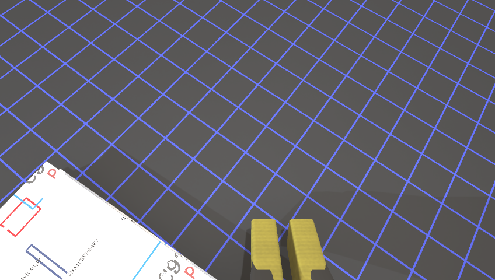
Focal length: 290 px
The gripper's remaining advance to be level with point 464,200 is 16 millimetres.
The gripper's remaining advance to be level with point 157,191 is 14 millimetres.
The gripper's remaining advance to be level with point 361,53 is 67 millimetres.
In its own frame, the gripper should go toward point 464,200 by 71 millimetres to the right and 0 millimetres up.
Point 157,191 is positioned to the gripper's left.
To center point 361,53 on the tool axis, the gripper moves 42 millimetres to the right and 45 millimetres up.
